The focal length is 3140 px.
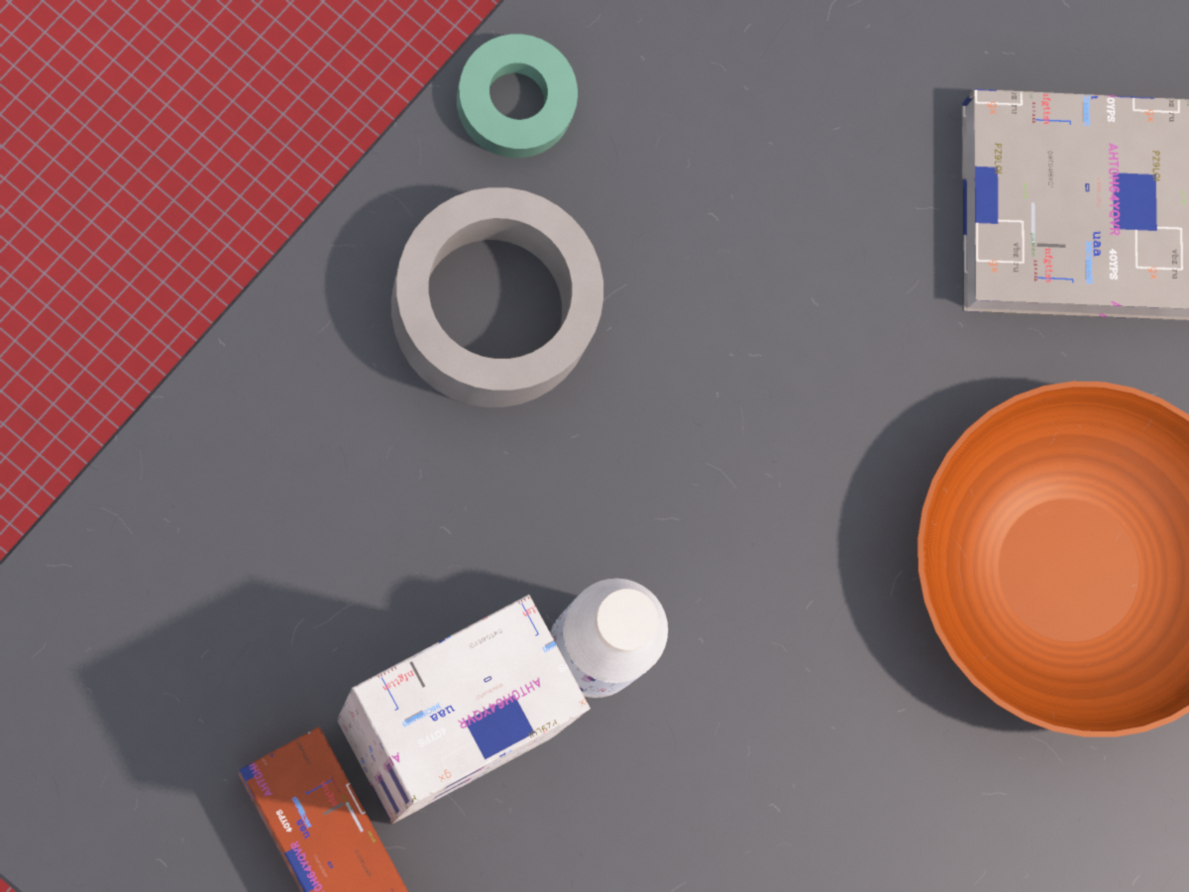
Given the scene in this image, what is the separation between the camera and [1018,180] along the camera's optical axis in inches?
67.52

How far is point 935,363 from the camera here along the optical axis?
1.721 meters

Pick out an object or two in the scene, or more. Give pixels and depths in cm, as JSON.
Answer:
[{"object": "box", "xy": [461, 709], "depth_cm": 148.4}]

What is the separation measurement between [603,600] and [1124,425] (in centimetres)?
32.5

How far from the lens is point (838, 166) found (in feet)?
5.687

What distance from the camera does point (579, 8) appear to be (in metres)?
1.731

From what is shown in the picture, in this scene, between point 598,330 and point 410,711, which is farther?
point 598,330

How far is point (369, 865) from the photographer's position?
62.83 inches

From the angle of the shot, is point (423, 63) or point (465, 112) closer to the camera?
point (465, 112)

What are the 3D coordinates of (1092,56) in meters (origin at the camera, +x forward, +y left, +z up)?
(1.763, -0.280, 0.219)

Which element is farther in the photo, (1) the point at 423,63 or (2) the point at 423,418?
(1) the point at 423,63

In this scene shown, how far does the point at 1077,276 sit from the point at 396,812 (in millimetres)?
475

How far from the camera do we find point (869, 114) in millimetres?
1741

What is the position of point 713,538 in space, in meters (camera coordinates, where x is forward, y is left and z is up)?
(1.688, -0.064, -0.050)

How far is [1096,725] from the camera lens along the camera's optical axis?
1.652 meters

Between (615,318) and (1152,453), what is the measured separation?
11.83 inches

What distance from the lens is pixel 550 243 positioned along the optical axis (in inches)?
65.46

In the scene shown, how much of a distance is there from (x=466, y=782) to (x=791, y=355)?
0.299 metres
